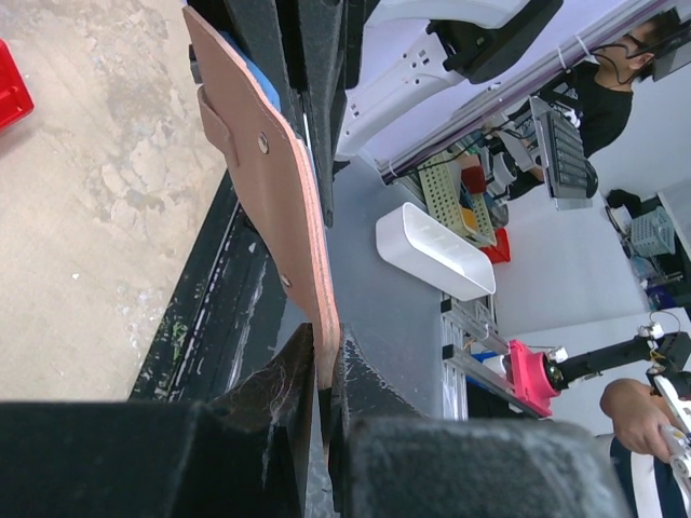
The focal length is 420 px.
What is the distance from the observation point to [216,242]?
0.57 m

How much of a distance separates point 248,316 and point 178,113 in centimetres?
31.5

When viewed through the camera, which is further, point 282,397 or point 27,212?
point 27,212

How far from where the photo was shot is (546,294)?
2.99m

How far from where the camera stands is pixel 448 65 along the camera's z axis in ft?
1.52

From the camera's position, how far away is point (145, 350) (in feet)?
1.47

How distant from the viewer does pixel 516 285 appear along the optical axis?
126.30 inches

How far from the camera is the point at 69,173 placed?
458mm

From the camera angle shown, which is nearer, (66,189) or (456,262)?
(66,189)

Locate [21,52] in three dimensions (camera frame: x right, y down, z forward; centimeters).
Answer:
(-37.3, -23.8, 47.0)

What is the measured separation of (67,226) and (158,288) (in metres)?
0.11

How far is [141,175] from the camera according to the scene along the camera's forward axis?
1.718 feet

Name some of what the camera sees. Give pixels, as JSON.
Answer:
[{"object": "white bin", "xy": [438, 255]}]

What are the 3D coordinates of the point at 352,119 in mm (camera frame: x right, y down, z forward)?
(2, -184, 539)

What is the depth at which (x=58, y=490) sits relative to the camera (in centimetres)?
2.9

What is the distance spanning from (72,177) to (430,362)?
66.3cm

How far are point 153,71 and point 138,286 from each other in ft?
1.09

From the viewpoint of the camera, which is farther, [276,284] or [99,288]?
[276,284]
